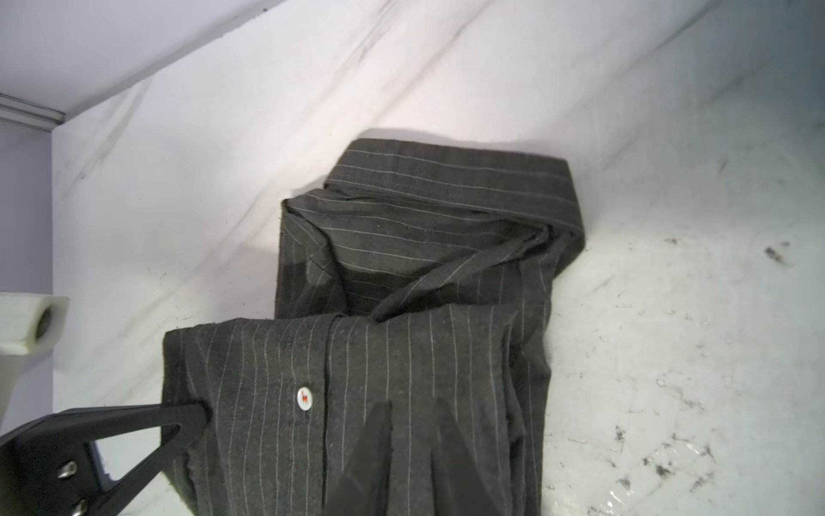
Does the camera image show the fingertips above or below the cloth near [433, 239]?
below

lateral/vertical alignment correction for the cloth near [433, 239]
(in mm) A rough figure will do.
18 right / 11 up

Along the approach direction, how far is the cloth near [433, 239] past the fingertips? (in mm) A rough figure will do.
104

